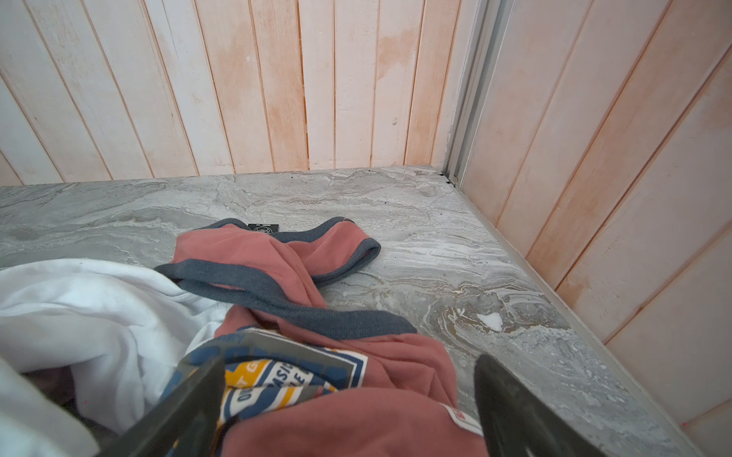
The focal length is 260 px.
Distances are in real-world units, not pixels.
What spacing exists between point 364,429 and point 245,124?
0.445 metres

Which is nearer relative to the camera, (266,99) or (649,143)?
(649,143)

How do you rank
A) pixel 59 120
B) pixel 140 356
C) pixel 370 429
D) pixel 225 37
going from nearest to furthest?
pixel 370 429 → pixel 140 356 → pixel 225 37 → pixel 59 120

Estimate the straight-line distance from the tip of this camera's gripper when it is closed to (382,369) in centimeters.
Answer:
6.6

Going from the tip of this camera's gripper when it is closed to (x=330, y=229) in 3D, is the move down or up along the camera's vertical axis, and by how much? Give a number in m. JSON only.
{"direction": "up", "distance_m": 0.045}

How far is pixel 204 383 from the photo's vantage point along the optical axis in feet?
0.243

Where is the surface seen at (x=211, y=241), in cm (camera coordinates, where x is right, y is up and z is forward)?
(-12.1, -1.4, 22.5)

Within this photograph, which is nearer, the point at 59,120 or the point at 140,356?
the point at 140,356

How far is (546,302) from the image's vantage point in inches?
9.86

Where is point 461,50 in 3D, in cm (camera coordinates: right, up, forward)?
(18.4, 26.6, 41.5)

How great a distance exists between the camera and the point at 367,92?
1.421 feet

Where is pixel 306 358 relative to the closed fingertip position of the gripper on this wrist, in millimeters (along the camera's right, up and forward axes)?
(-22, -18, 46)

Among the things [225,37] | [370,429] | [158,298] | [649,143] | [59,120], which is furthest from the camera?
[59,120]

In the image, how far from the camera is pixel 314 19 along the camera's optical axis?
14.74 inches

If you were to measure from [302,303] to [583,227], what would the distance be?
1.053 feet

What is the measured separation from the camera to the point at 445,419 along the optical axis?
123mm

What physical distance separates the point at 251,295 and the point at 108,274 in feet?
0.378

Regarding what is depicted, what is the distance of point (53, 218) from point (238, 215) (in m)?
0.249

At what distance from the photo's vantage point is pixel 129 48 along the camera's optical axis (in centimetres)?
36.7

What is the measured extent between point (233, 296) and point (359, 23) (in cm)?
39.8

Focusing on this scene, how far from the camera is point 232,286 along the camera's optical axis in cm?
19.2

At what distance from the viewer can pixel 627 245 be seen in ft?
0.819

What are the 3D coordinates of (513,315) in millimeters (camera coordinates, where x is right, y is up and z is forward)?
(154, -80, 238)

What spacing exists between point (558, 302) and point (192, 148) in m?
0.584

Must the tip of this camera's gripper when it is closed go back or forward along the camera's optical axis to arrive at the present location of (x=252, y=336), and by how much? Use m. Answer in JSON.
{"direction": "forward", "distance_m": 0.046}

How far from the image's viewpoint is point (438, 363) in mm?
168

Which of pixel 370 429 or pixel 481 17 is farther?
pixel 481 17
